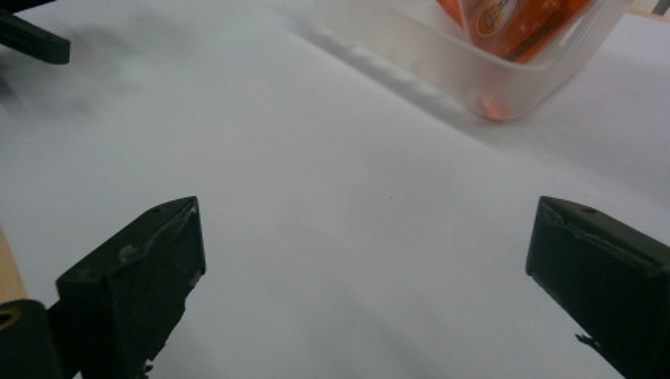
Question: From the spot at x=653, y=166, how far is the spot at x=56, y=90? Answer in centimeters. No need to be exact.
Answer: 46 centimeters.

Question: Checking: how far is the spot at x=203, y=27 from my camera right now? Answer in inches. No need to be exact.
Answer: 14 inches.

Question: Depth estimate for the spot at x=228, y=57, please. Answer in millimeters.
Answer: 315 millimeters.

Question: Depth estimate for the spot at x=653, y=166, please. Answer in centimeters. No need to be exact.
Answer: 22 centimeters.

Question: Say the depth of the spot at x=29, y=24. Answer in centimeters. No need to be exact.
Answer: 24 centimeters.

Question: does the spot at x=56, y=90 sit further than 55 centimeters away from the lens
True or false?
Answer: False.

